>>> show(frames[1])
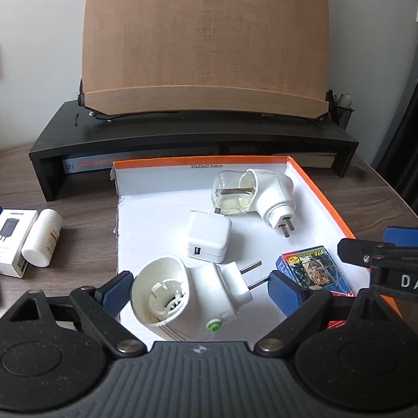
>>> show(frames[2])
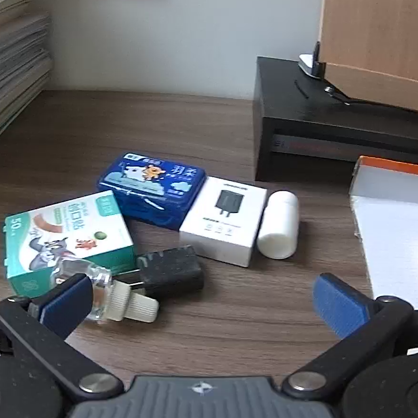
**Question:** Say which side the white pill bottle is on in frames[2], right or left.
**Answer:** right

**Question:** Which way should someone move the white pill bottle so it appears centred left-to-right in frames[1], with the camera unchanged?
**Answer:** right

